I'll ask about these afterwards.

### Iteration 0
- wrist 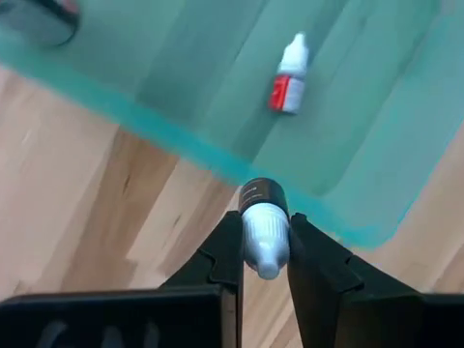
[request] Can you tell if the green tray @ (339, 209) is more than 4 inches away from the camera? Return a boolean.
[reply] True
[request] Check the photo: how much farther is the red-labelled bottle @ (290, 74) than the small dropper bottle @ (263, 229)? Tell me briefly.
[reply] Around 3.7 inches, I think.
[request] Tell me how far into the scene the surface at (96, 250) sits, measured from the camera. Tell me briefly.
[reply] About 8.7 inches from the camera.

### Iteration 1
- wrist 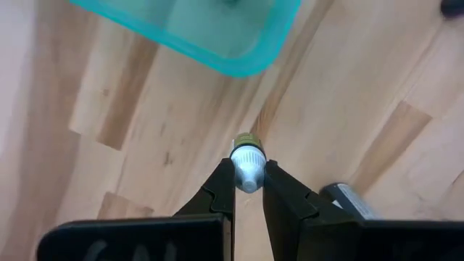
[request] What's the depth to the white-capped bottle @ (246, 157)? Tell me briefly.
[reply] Maybe 4.1 inches.
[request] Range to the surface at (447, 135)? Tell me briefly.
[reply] The camera is 7.4 inches from the surface at (447, 135).
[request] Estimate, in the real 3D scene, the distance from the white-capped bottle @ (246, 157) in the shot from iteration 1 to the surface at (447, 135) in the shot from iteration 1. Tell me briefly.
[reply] roughly 7.4 inches
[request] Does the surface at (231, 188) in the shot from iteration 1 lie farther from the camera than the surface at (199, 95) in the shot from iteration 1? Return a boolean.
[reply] False

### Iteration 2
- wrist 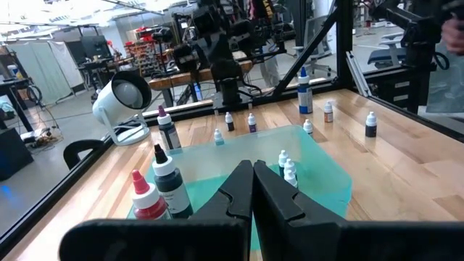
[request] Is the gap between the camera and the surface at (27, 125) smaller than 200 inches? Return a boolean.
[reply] True
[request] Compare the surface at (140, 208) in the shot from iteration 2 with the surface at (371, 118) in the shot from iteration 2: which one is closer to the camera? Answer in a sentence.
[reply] It looks like the surface at (140, 208) in the shot from iteration 2 is nearer.
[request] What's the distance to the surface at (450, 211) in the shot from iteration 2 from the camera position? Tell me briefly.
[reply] Maybe 10.2 inches.
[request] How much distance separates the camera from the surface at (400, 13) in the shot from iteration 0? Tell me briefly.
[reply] The depth is 7.9 inches.
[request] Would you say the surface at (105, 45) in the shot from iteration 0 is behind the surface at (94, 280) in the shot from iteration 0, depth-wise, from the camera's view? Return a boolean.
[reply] False
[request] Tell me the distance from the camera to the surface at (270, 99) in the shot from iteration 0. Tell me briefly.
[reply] 8.1 inches, roughly.
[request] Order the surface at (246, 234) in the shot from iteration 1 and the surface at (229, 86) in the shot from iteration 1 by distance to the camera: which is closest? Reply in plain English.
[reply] The surface at (229, 86) in the shot from iteration 1, by the look of it.
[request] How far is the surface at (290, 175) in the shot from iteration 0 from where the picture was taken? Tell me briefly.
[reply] Close to 8.6 inches.
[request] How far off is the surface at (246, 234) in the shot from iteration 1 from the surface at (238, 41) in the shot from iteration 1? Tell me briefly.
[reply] They're about 6.5 inches apart.
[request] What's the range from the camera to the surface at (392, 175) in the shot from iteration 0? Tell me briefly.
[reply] It's 8.8 inches away.
